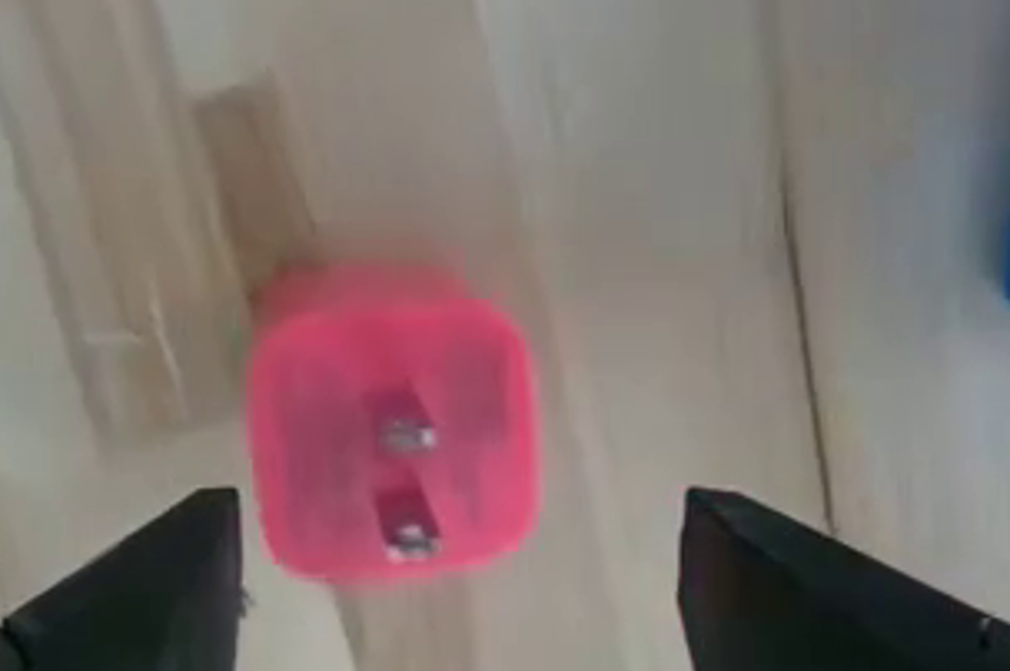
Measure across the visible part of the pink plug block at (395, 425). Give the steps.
Actual size ≈ 3.6 cm
Endpoints: (250, 425), (533, 425)
Size in pixels = 533 − 250 = 283 px
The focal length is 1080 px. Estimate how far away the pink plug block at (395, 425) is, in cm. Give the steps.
Depth = focal length × actual size ÷ size in pixels = 1080 × 3.6 ÷ 283 = 13.7 cm
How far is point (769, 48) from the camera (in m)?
0.17
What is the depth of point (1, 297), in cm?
16.5
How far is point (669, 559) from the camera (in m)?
0.18
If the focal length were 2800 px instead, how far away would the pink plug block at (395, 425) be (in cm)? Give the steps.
Depth = focal length × actual size ÷ size in pixels = 2800 × 3.6 ÷ 283 = 35.6 cm
